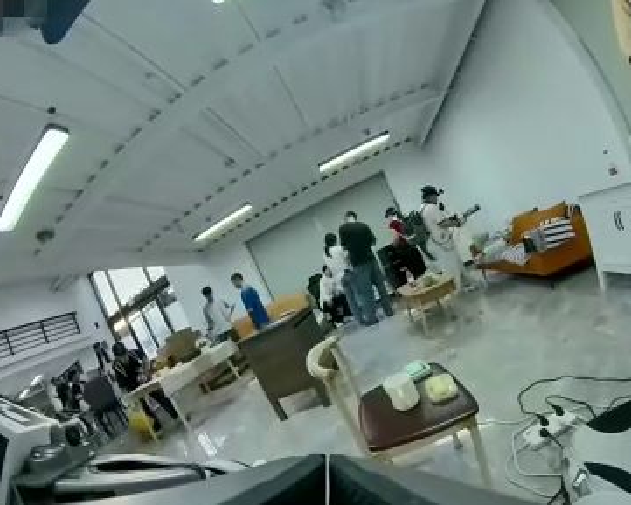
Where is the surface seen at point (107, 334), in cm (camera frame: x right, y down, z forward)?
(-418.7, 140.0, 435.9)

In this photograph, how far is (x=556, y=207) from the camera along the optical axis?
7.090 ft

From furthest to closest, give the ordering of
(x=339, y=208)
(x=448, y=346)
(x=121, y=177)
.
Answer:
1. (x=339, y=208)
2. (x=121, y=177)
3. (x=448, y=346)

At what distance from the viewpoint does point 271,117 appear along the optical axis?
316.4 centimetres

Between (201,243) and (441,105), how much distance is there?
186.67 inches

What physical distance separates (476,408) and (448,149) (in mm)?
4863

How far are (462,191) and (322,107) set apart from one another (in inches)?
112.46

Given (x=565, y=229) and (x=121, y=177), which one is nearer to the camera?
(x=565, y=229)

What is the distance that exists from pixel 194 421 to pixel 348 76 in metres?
4.533

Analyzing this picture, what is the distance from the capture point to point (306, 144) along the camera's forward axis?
4.023 m

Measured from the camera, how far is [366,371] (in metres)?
2.143

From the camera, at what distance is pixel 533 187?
102.73 inches

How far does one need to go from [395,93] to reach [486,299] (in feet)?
10.064

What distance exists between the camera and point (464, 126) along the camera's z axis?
360.3cm

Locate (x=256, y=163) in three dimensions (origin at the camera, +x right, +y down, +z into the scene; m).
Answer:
(-0.872, -1.340, 3.976)

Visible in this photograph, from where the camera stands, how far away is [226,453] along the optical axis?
5.281 feet

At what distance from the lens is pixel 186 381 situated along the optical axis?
2422 millimetres

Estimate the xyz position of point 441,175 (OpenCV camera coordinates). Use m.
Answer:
(2.341, -1.540, 4.832)

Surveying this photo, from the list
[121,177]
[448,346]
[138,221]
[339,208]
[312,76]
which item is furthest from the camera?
[339,208]

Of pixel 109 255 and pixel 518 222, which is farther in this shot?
pixel 109 255

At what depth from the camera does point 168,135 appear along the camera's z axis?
222.2 centimetres

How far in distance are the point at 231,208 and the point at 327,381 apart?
14.582 feet

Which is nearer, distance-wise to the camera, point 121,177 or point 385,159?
point 121,177
